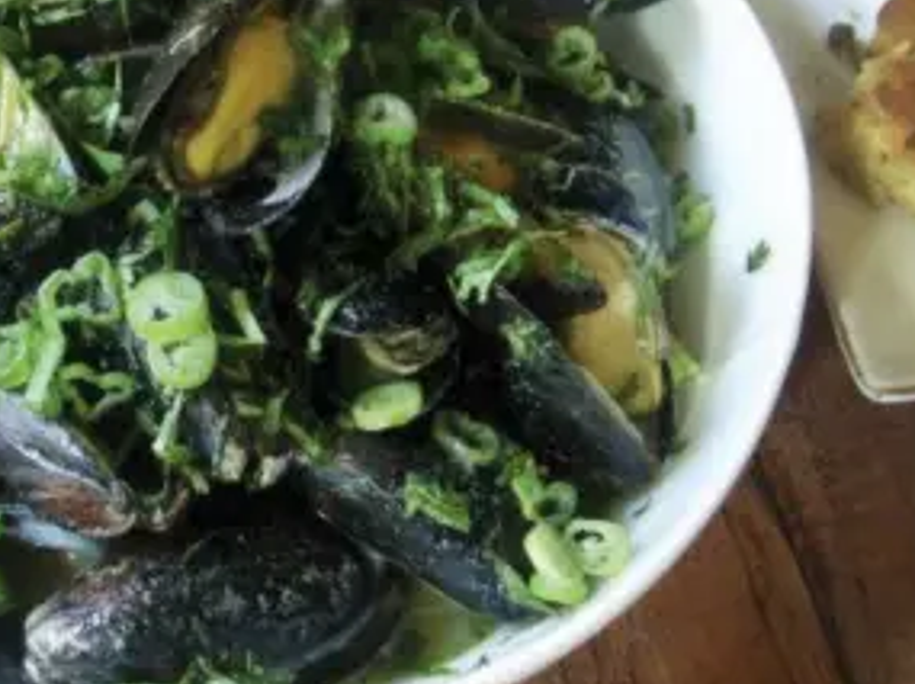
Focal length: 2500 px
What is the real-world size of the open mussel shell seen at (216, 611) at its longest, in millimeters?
roughly 59mm
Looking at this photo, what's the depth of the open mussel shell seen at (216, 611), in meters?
roughly 0.39m
